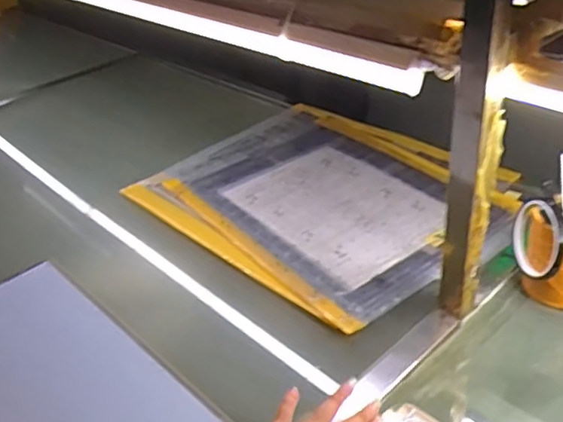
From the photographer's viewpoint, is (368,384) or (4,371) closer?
(368,384)

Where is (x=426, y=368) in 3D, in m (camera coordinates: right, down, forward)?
(0.148, 0.161, 0.607)

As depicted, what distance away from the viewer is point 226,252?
0.793 m

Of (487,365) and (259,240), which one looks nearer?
(487,365)

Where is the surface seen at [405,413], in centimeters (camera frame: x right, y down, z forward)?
(11.8, 19.1, 56.2)

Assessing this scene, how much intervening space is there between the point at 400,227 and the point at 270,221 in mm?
178

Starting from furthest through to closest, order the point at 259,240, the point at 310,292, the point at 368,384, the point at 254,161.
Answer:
1. the point at 254,161
2. the point at 259,240
3. the point at 310,292
4. the point at 368,384

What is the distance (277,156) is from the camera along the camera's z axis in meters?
0.995

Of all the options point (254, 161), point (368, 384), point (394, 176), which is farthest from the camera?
point (254, 161)

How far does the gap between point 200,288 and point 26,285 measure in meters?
0.647

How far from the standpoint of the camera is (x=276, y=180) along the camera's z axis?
91.4 cm

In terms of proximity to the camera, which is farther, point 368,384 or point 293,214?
point 293,214

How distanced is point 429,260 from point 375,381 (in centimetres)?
19.9

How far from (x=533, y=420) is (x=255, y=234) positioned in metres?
0.405

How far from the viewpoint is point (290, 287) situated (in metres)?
0.722

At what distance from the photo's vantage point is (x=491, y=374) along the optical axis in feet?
1.953

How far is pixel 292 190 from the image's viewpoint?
2.877 ft

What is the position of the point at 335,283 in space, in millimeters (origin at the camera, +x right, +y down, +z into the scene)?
(65, 87, 713)

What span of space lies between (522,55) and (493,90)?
42 mm

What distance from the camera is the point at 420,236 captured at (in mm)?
776

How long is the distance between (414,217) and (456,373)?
0.261 metres

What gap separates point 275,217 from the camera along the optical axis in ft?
2.724

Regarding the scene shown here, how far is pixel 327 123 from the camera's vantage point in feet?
3.489
